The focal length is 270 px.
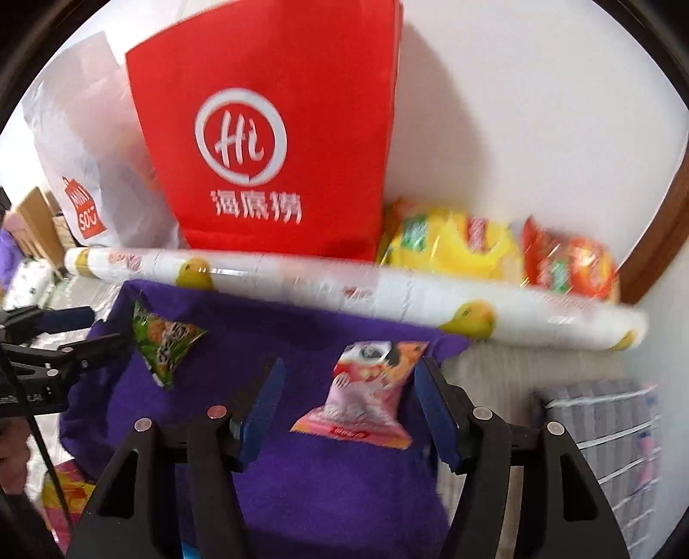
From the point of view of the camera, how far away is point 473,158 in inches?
9.87

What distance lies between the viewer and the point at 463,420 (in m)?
0.067

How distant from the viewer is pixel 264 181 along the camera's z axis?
19.3 centimetres

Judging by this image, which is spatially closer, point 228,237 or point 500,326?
point 500,326

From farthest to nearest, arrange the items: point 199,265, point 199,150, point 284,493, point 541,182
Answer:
point 541,182
point 199,265
point 199,150
point 284,493

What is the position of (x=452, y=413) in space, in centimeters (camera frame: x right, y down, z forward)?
(3.1, 3.7, 7.1)

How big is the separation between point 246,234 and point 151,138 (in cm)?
14.3

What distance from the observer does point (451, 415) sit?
0.070 m

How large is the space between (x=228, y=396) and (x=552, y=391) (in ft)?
0.925

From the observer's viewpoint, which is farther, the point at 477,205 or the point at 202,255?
the point at 477,205

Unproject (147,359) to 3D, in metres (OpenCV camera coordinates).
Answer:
(-0.180, 0.059, 0.178)

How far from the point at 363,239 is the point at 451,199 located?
0.149 metres

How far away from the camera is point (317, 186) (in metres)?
0.191

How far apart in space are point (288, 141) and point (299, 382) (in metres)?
0.184

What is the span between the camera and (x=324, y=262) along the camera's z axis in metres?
0.212

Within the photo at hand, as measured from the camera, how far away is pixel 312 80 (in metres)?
0.126

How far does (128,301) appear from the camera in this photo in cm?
21.2
